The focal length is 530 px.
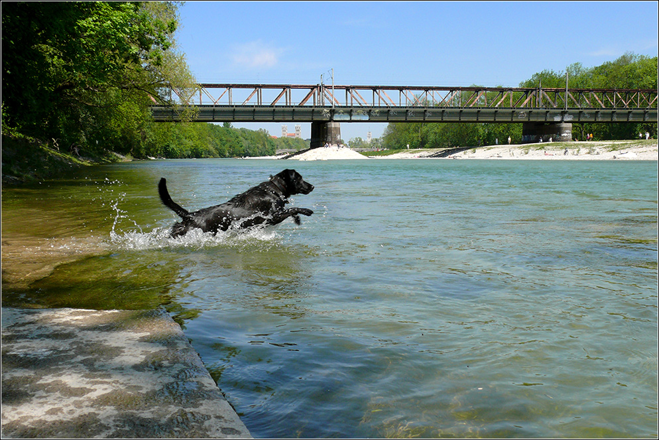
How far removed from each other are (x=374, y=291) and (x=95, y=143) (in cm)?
5276

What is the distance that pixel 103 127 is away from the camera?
137 ft

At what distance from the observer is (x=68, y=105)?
1184 inches

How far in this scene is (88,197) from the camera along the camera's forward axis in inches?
579

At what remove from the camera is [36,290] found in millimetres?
4723

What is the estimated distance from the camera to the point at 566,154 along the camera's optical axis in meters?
73.6

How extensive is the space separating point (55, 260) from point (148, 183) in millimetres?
16707

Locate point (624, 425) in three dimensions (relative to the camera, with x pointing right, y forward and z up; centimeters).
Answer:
(137, 246, -95)

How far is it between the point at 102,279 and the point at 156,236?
237 cm

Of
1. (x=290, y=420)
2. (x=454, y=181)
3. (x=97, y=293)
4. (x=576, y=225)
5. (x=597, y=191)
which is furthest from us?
(x=454, y=181)

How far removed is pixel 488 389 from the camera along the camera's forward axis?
279 centimetres

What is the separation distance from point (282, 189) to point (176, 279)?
3686 millimetres

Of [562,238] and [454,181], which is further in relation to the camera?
[454,181]

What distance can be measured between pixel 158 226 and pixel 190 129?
7299cm

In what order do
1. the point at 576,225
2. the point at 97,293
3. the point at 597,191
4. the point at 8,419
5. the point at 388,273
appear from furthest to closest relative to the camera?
the point at 597,191 > the point at 576,225 > the point at 388,273 > the point at 97,293 > the point at 8,419

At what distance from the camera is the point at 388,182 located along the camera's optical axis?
949 inches

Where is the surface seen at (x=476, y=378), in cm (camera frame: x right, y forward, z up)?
(81, 292, -87)

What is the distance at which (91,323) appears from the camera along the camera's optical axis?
3.33 m

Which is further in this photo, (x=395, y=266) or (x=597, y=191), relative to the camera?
(x=597, y=191)

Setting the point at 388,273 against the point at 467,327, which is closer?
the point at 467,327

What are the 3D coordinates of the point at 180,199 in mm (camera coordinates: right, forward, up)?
(-4148, 14797, 582)

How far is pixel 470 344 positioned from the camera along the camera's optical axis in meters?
3.44

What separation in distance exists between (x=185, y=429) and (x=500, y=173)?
33.6 m
